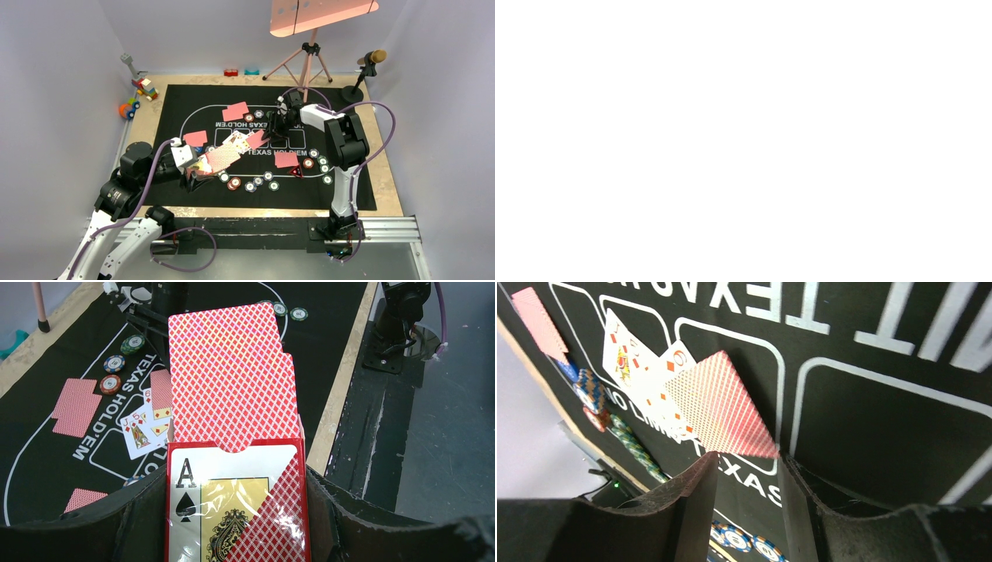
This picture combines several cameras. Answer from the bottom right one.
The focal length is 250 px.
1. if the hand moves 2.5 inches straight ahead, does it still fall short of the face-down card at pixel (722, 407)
Nope
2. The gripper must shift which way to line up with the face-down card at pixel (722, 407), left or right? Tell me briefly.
Easy: left.
